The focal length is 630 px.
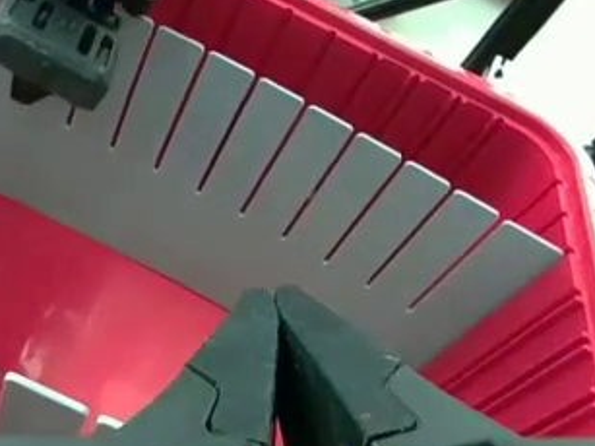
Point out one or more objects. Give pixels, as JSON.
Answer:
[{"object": "bin", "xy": [371, 311]}]

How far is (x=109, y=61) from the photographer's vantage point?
0.247 m

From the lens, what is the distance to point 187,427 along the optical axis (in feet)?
0.197

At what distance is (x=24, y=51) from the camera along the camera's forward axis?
0.762ft

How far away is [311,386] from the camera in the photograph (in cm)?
7.8

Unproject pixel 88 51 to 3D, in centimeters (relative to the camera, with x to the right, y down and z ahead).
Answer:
(-8.6, -7.0, 24.7)

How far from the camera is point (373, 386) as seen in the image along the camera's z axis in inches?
2.77

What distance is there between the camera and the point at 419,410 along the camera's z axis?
0.215 ft

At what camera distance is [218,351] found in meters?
0.077

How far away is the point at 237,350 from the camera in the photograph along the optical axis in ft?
0.256

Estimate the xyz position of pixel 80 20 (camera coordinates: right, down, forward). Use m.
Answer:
(-0.090, -0.083, 0.247)
